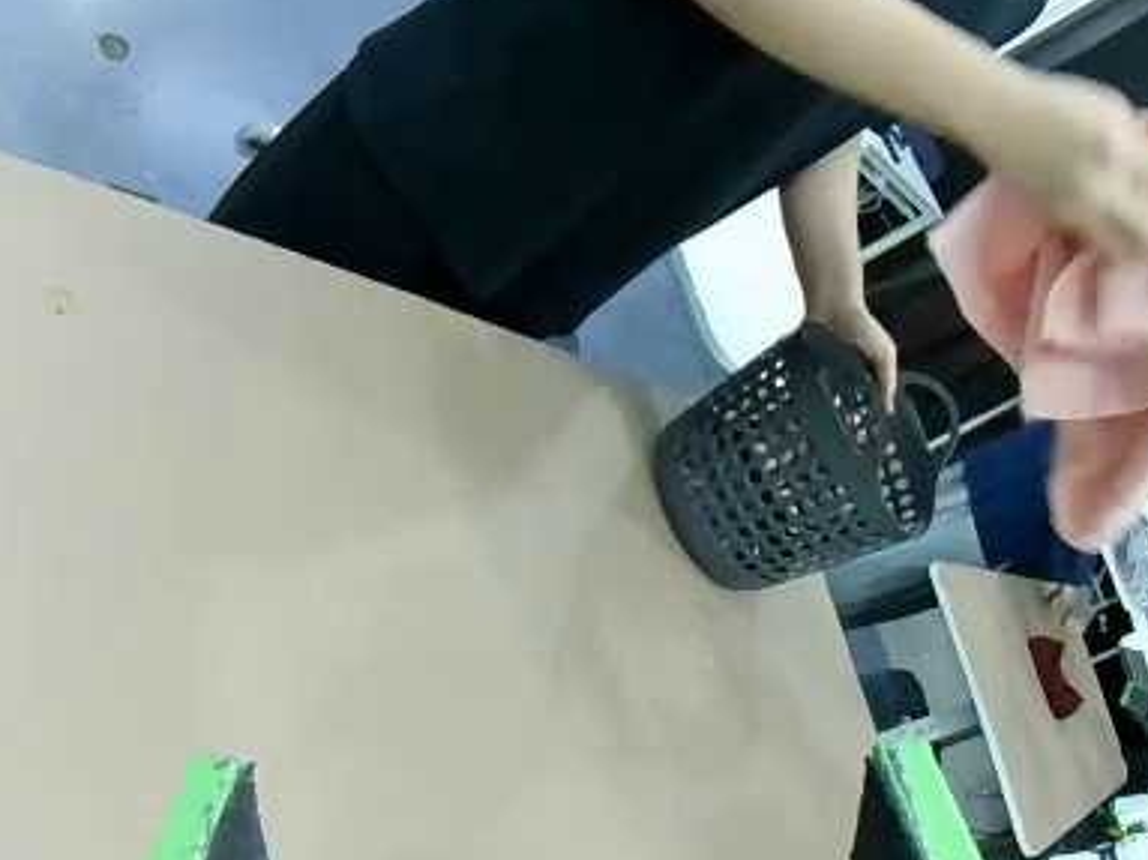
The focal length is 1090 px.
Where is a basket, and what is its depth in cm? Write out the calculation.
Position in the image: (792, 474)
Edges: (747, 367), (868, 549)
Span in the image = √((868 - 747)² + (549 - 367)²) = 219 px
Real span ≈ 20.3 cm
Distance = focal length × real span / span in the image = 1090 × 20.3 / 219 = 101.0 cm
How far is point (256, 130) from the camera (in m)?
2.261
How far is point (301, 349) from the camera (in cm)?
74.2
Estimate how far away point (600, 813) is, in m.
0.767
